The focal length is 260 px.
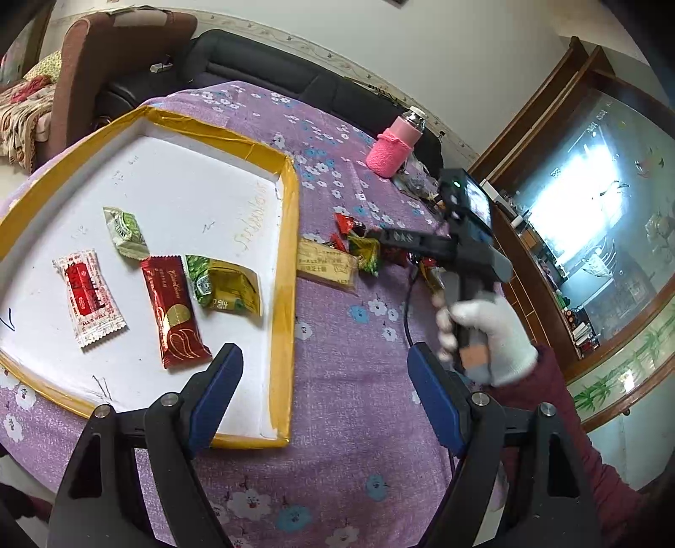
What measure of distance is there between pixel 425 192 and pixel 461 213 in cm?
43.4

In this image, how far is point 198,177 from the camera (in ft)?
0.836

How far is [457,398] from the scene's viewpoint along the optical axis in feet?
0.243

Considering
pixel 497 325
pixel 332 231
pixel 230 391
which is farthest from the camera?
pixel 332 231

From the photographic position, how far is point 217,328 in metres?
0.173

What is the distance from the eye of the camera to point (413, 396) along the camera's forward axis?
0.757 ft

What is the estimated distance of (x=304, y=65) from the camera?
45.37 inches

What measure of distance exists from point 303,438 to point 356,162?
0.548 metres

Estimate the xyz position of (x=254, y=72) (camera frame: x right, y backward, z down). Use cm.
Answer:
(-40.4, -110.9, -116.9)

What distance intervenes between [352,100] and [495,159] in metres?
1.049

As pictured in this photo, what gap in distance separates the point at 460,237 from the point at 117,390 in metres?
0.292

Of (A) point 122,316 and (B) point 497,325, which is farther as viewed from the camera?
(B) point 497,325

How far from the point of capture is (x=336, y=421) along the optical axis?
17.5cm

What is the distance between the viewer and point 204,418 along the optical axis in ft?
0.233

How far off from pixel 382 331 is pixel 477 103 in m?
2.009

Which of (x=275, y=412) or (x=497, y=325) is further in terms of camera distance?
(x=497, y=325)

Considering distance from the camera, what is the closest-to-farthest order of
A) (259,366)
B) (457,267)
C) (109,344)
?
1. (109,344)
2. (259,366)
3. (457,267)

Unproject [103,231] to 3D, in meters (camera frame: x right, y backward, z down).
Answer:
(-0.182, -0.155, -0.038)

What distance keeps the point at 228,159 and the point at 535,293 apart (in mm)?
1209

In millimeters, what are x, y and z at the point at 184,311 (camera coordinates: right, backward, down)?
(-94, -157, 24)

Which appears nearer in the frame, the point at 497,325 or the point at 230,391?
the point at 230,391

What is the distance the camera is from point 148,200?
19.8 cm

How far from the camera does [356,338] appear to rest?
9.46 inches
